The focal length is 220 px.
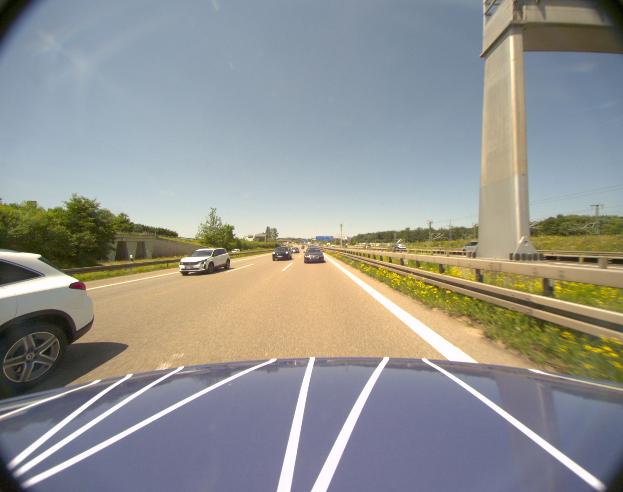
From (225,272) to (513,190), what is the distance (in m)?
15.4

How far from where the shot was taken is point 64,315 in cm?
284

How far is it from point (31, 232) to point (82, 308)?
2313 centimetres

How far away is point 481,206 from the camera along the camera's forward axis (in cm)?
602

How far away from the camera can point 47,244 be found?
19.6m

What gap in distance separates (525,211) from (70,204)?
32562mm

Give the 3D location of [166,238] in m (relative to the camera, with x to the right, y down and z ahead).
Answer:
(-41.72, -2.83, 62.55)

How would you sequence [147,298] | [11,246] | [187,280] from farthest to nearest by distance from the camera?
1. [11,246]
2. [187,280]
3. [147,298]

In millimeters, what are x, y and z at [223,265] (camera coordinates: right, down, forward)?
(-6433, 1233, 15750)

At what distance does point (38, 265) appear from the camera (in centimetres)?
293

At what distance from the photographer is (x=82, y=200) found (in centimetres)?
2181

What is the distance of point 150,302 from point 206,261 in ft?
21.8

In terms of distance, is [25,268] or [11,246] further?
[11,246]

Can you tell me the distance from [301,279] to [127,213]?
1933 inches

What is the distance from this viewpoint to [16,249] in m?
19.5

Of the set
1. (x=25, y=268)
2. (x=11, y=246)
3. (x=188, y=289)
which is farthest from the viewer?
(x=11, y=246)

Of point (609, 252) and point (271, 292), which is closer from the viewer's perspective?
point (271, 292)

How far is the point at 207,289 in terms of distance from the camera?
908 centimetres

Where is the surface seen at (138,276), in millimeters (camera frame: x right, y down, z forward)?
(-11890, 1905, 14889)

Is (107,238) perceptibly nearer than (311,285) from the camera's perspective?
No

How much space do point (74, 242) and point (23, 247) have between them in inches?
187

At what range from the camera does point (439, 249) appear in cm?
5223

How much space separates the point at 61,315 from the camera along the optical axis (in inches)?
111
